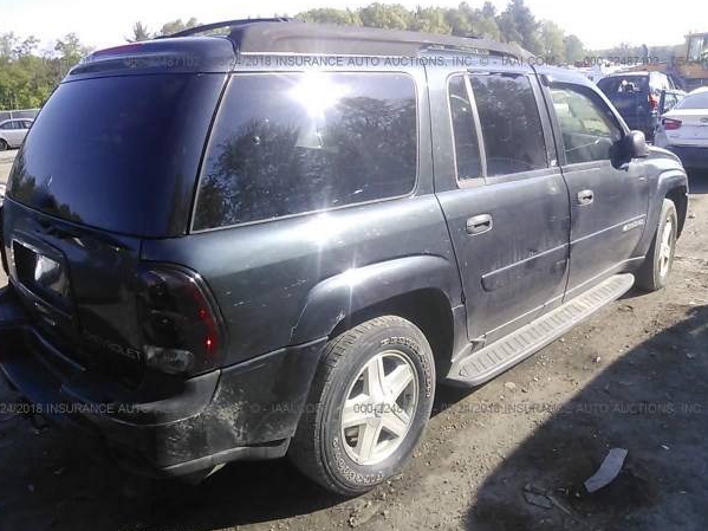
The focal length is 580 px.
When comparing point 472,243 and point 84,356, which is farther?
point 472,243

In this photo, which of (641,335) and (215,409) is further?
(641,335)

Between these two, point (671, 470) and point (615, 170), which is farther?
point (615, 170)

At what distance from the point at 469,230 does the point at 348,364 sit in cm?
99

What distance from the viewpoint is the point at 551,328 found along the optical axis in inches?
146

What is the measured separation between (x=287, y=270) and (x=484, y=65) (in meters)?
1.85

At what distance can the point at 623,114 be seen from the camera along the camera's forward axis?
44.2ft

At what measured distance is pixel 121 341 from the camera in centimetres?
214

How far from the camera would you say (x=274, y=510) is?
2.67 m

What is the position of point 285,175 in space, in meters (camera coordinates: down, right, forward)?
(-0.35, -0.27, 2.28)

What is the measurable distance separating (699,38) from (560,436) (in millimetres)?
27806

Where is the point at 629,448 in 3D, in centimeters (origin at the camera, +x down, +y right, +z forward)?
(96, 144, 305)

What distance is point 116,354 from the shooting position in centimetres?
220

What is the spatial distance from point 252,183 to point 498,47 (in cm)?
209

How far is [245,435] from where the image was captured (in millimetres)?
2244

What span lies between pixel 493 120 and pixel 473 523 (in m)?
2.08

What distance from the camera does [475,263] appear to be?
2.99 metres

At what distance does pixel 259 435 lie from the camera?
7.49ft

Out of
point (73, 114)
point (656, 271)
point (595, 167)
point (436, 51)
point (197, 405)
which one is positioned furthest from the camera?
point (656, 271)

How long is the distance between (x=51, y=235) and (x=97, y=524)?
1308 mm

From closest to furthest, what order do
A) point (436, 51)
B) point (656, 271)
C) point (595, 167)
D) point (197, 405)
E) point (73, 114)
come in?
point (197, 405), point (73, 114), point (436, 51), point (595, 167), point (656, 271)

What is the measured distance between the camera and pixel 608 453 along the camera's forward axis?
3.01 m

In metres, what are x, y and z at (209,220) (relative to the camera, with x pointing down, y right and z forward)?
(-0.16, -0.52, 2.08)
